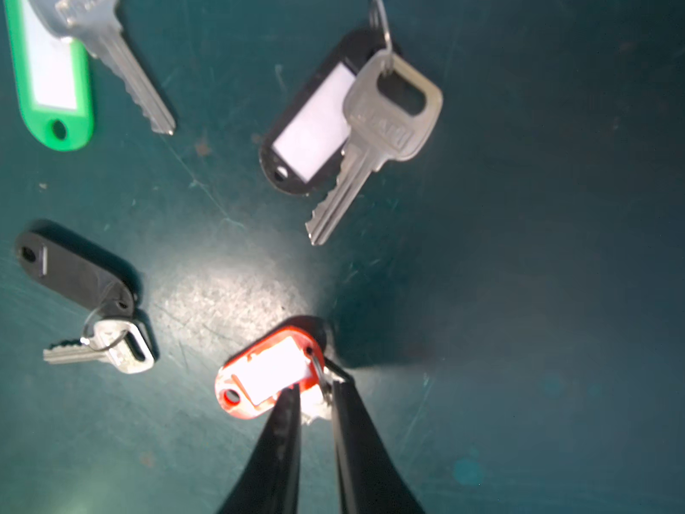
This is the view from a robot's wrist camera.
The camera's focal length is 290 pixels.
The green-tagged key near 48,59 stays where it is. Does the black-tagged key near 299,154 need to be moved left or right to reach it?
Answer:
left
If the robot picked up the bare key near 388,134, which horizontal direction would it need to carry it to reach the green-tagged key near 48,59?
Answer:
left
Determine whether a 10 cm forward translation of the gripper moves the fingertips beyond the point level with the green-tagged key near 48,59. (Y/N)
Answer:
Y
If someone slid the green-tagged key near 48,59 over to the black-tagged key near 299,154, would it travel up or down in the frame?
Answer:
down
What's the vertical direction in the image for the gripper to approach the bare key near 388,134?
Answer:
up
